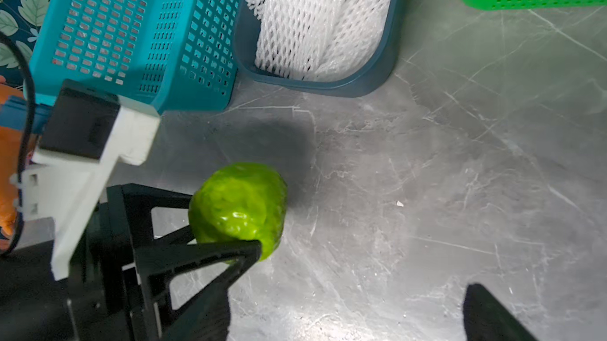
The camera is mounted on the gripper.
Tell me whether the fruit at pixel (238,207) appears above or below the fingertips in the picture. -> Above
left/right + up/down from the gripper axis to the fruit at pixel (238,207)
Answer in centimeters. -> 7 centimeters left; 5 centimeters down
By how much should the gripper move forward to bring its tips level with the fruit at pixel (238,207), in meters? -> Approximately 0.11 meters
